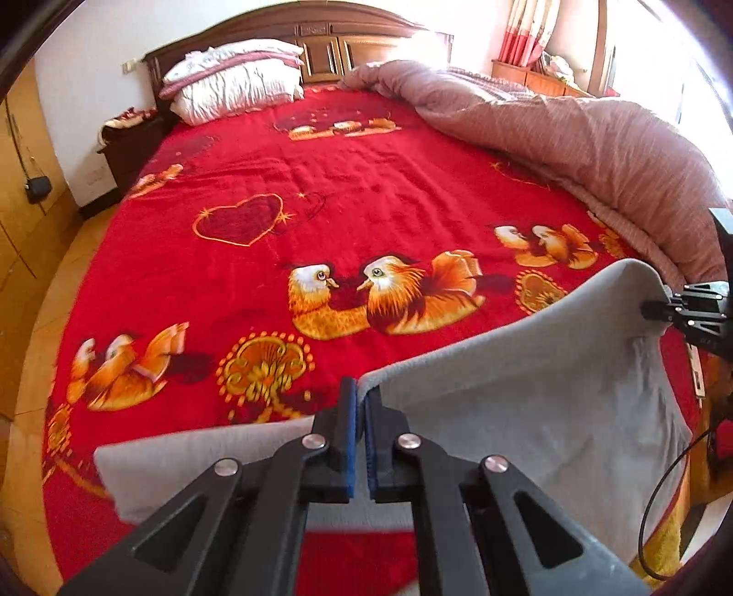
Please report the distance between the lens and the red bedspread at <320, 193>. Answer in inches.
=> 15.6
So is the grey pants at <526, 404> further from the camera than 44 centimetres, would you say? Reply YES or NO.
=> NO.
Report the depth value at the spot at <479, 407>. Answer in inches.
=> 7.1
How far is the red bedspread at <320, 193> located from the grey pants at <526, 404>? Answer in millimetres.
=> 379
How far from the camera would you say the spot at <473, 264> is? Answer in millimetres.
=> 292
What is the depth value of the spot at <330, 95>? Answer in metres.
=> 1.004
